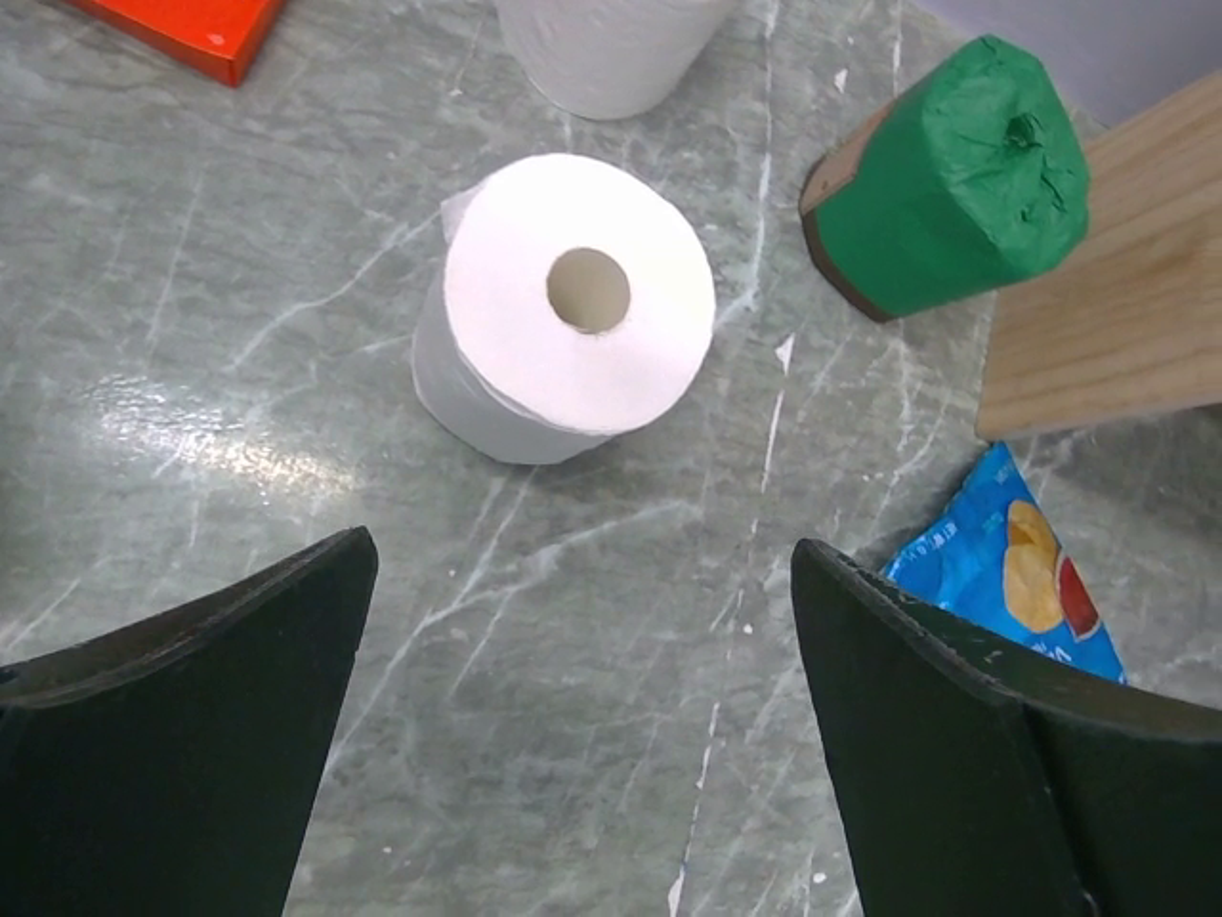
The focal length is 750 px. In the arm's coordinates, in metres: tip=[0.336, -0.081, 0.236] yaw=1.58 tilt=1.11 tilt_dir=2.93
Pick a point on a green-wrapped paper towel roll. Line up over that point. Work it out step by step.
Green-wrapped paper towel roll: pixel (951, 199)
Spot straight below the gripper: (415, 577)
Gap right in the image ≈ 0.227 m
Gap up in the image ≈ 0.182 m
Image right, in the arm's axes = (cos(yaw), sin(yaw)) = (cos(1.58), sin(1.58)) = (-0.009, 1.000)
Image up, in the arm's axes = (-sin(yaw), cos(yaw)) = (-1.000, -0.009)
Move = gap right · image right + gap up · image up = 0.227 · (-0.009, 1.000) + 0.182 · (-1.000, -0.009) = (-0.184, 0.225) m
Target = tip + move = (0.336, -0.081) + (-0.184, 0.225) = (0.152, 0.144) m
Length of the move = √((-0.184)² + 0.225²) = 0.291 m
Lined up before moving (within 0.02 m)? 0.291 ≥ 0.02, so no
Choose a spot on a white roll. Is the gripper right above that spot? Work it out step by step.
White roll: pixel (566, 329)
Spot straight below the gripper: (415, 577)
Gap right in the image ≈ 0.036 m
Gap up in the image ≈ 0.092 m
Image right, in the arm's axes = (cos(yaw), sin(yaw)) = (cos(1.58), sin(1.58)) = (-0.009, 1.000)
Image up, in the arm's axes = (-sin(yaw), cos(yaw)) = (-1.000, -0.009)
Move = gap right · image right + gap up · image up = 0.036 · (-0.009, 1.000) + 0.092 · (-1.000, -0.009) = (-0.092, 0.035) m
Target = tip + move = (0.336, -0.081) + (-0.092, 0.035) = (0.244, -0.046) m
Length of the move = √((-0.092)² + 0.035²) = 0.098 m
Lined up (within 0.02 m)? 0.098 ≥ 0.02, so no
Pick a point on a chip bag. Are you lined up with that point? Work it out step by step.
Chip bag: pixel (990, 562)
Spot straight below the gripper: (415, 577)
Gap right in the image ≈ 0.310 m
Gap up in the image ≈ 0.012 m
Image right, in the arm's axes = (cos(yaw), sin(yaw)) = (cos(1.58), sin(1.58)) = (-0.009, 1.000)
Image up, in the arm's axes = (-sin(yaw), cos(yaw)) = (-1.000, -0.009)
Move = gap right · image right + gap up · image up = 0.310 · (-0.009, 1.000) + 0.012 · (-1.000, -0.009) = (-0.015, 0.310) m
Target = tip + move = (0.336, -0.081) + (-0.015, 0.310) = (0.321, 0.229) m
Length of the move = √((-0.015)² + 0.310²) = 0.310 m
Lined up (within 0.02 m)? 0.310 ≥ 0.02, so no
